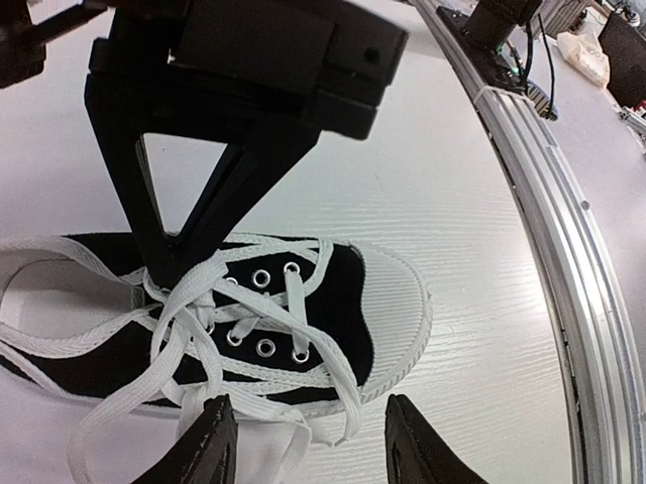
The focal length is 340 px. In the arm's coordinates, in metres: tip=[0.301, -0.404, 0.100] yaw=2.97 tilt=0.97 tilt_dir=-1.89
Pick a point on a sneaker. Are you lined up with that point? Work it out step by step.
Sneaker: pixel (304, 328)
Where the gripper would land if lowered straight down: (290, 413)
Gap right in the image ~ 0.006 m
Gap up in the image ~ 0.038 m
Image right, in the arm's axes = (cos(yaw), sin(yaw)) = (cos(2.97), sin(2.97)) = (-0.985, 0.171)
Image up, in the arm's axes = (-sin(yaw), cos(yaw)) = (-0.171, -0.985)
Move = gap right * image right + gap up * image up = 0.006 * (-0.985, 0.171) + 0.038 * (-0.171, -0.985) = (-0.012, -0.036) m
New position = tip + move = (0.301, -0.404) + (-0.012, -0.036) = (0.289, -0.440) m
Length of the move = sqrt((-0.012)**2 + (-0.036)**2) = 0.038 m
Lined up (within 0.02 m)? 0.038 >= 0.02, so no
